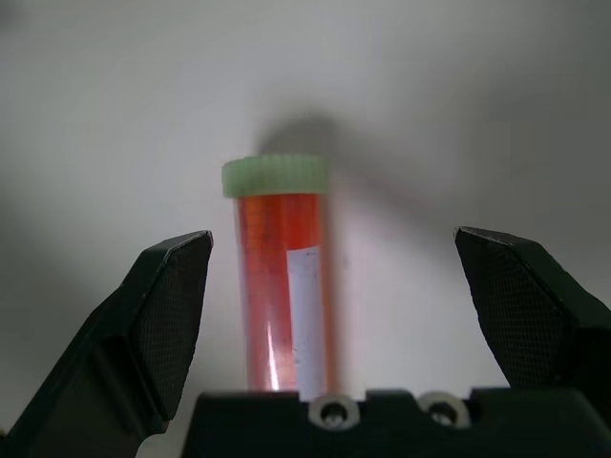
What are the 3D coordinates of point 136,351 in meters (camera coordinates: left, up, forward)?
(0.028, -0.021, 0.063)

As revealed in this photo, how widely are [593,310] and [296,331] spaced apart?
83mm

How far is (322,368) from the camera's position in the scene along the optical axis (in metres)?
0.129

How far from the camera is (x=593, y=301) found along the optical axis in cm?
6.4

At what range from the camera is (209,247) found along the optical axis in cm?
10.5

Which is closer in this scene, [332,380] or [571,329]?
[571,329]

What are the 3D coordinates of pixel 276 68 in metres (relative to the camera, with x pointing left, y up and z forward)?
(0.009, 0.060, 0.140)

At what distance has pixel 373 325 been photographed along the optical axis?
14.0 centimetres

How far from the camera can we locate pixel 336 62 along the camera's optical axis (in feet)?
0.441

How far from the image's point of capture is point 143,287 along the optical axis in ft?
0.224

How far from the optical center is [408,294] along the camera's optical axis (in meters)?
0.134

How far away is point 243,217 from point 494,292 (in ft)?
0.255

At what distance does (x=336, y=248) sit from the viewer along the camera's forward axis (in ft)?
0.465

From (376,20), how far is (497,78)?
45mm

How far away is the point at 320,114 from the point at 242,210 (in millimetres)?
46

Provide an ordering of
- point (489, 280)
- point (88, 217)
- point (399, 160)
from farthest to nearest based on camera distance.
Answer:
1. point (88, 217)
2. point (399, 160)
3. point (489, 280)

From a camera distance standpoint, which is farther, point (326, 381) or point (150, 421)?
point (326, 381)

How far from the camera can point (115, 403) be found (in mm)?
62

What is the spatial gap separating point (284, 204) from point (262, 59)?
60 millimetres

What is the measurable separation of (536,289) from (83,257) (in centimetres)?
17.1

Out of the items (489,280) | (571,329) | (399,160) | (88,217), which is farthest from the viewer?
(88,217)

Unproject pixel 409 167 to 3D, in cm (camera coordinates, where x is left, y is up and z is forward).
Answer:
(-3.8, 2.1, 13.1)

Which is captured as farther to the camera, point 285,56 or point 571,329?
point 285,56
